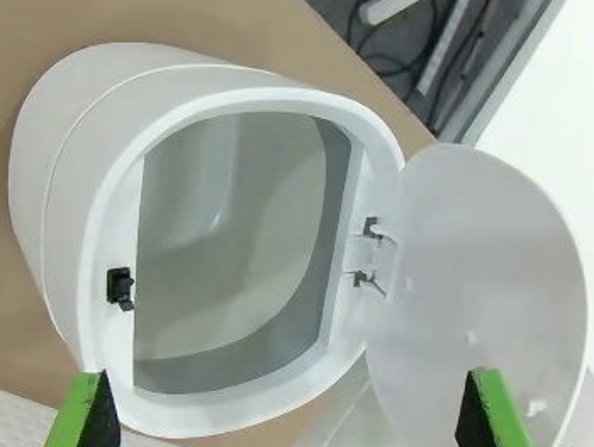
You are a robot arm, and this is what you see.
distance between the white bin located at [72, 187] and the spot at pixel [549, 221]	144 mm.
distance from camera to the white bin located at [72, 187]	188 mm.
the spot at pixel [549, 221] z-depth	159 mm.
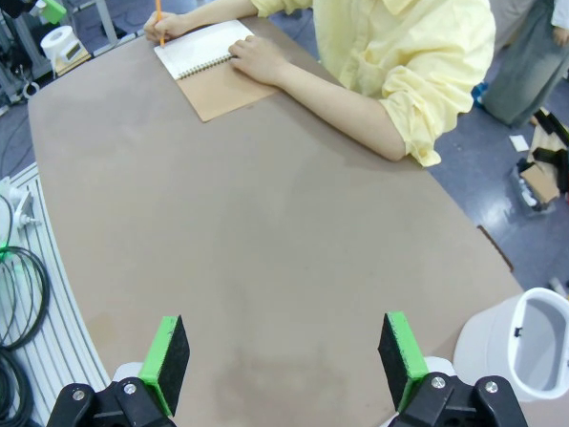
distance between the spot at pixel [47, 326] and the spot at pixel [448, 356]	712 mm.
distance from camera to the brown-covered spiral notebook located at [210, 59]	665 mm.
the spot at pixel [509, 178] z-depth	1726 mm.
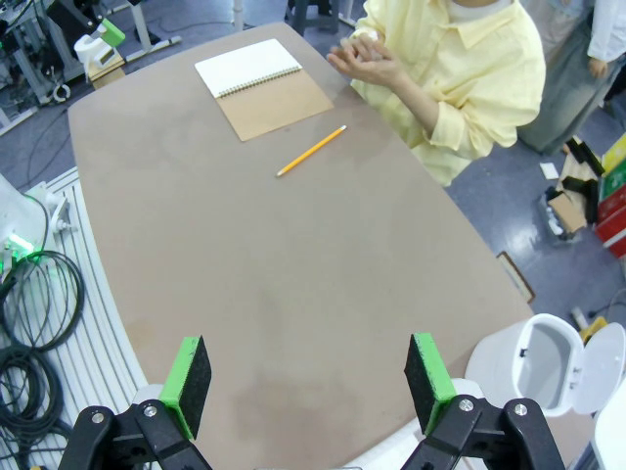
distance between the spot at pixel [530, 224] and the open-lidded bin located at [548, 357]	1561 mm.
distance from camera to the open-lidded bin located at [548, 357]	447 mm.
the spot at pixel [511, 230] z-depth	1701 mm.
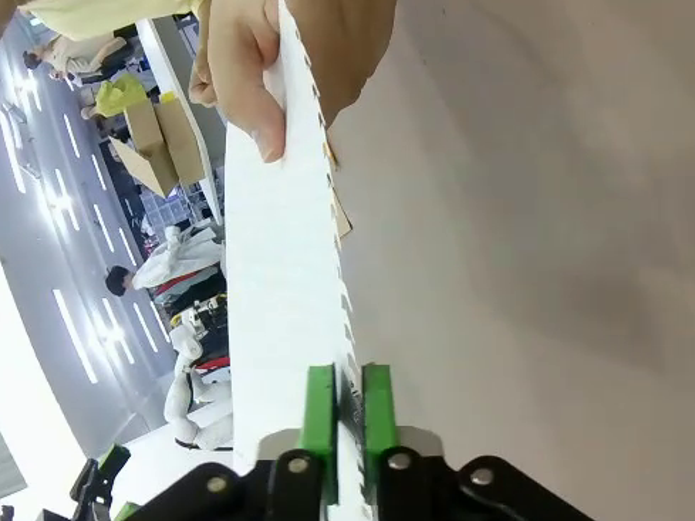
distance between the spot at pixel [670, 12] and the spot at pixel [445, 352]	338 mm.
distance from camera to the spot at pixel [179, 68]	1470 mm.
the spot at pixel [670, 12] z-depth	126 mm.
